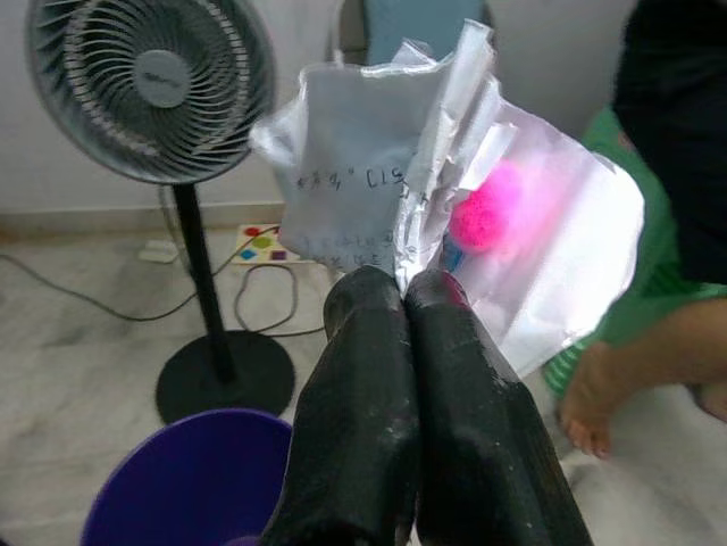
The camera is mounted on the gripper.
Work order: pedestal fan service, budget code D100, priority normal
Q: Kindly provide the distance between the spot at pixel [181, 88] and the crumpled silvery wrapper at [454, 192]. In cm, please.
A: approx 51.9 cm
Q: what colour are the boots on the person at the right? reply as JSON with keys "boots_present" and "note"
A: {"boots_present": false, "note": "no boots, the visible foot is bare"}
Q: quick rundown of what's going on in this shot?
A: Black gripper jaws are pinching a crumpled silvery-white wrapper with something bright pink showing at it. There's a pedestal fan and a bucket on the left, and part of a person on the right. It's an indoor room with a pale floor and light walls.
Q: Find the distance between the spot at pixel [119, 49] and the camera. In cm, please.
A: Its depth is about 50.4 cm.
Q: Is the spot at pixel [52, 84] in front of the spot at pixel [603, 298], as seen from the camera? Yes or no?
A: No.
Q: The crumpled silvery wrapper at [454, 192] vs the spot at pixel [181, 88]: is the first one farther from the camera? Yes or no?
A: No.
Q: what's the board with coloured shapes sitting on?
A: It's on the floor, behind the fan's stand.
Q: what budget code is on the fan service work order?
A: D100
